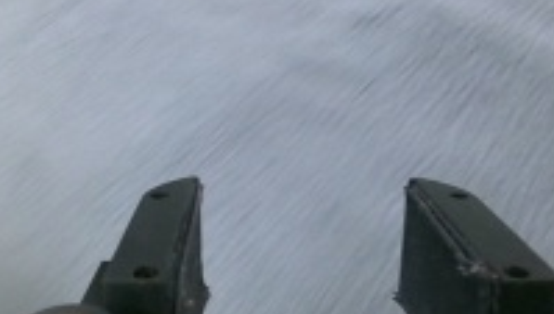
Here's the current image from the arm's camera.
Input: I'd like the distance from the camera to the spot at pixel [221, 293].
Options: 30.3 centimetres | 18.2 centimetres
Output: 18.2 centimetres
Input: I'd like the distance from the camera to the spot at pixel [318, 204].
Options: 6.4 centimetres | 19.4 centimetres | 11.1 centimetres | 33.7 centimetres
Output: 19.4 centimetres
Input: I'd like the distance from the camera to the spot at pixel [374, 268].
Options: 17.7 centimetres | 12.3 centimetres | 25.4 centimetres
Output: 17.7 centimetres
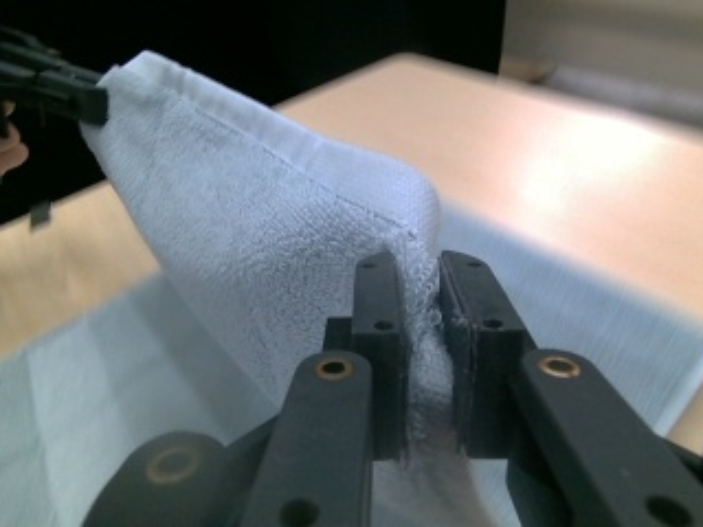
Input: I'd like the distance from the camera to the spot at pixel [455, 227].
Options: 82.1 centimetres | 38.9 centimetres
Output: 38.9 centimetres
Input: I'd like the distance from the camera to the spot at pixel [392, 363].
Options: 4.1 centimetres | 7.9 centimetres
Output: 7.9 centimetres
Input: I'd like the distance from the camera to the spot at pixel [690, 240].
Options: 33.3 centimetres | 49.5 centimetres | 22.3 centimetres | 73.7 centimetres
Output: 33.3 centimetres
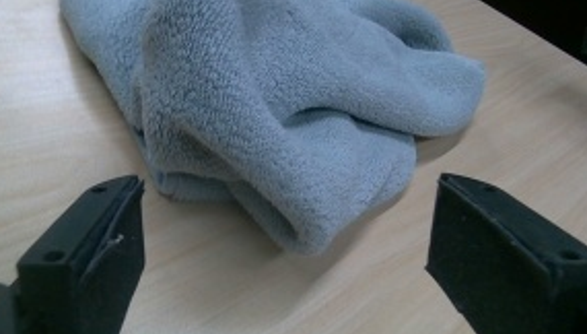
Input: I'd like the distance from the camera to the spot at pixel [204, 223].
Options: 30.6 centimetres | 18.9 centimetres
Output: 18.9 centimetres
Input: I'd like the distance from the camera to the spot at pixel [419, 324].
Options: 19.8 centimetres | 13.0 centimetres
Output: 19.8 centimetres
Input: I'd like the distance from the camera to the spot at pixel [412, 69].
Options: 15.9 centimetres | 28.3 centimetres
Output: 28.3 centimetres
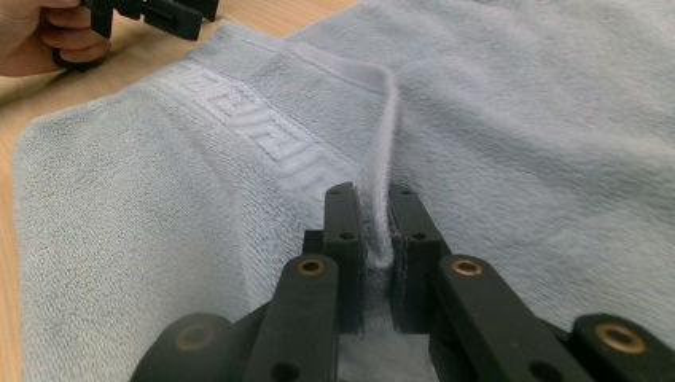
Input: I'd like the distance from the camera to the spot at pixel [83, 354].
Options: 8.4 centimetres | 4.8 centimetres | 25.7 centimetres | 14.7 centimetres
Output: 14.7 centimetres
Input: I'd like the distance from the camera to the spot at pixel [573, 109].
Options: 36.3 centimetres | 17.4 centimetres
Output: 17.4 centimetres
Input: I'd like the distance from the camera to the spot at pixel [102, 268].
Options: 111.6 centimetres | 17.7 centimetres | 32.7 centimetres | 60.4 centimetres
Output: 17.7 centimetres
